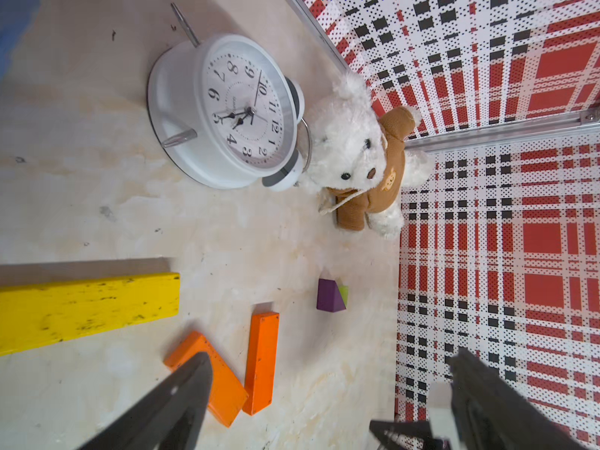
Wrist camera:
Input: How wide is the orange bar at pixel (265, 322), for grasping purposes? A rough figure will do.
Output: 31 millimeters.
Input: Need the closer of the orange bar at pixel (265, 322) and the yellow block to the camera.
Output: The yellow block.
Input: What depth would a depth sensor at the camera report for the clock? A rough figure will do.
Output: 193 millimeters.
